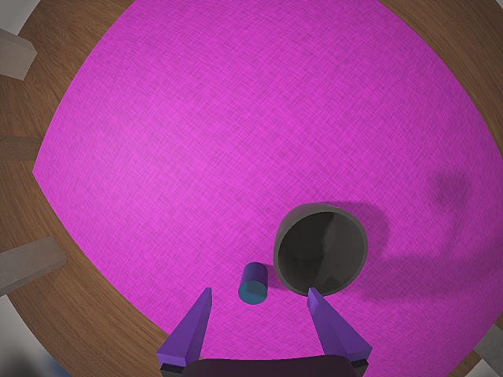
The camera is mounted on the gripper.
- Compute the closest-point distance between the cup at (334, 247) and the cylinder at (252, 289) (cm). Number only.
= 2.3
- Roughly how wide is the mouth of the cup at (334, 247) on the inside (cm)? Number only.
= 7.3
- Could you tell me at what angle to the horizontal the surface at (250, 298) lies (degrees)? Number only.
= 0
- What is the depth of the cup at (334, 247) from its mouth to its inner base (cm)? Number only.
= 6.0
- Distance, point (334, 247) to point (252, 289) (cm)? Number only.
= 9.7
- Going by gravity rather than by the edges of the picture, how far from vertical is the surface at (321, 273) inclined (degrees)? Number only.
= 7
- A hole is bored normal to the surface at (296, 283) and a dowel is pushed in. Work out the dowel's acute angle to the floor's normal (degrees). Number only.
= 87
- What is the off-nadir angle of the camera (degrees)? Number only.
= 7
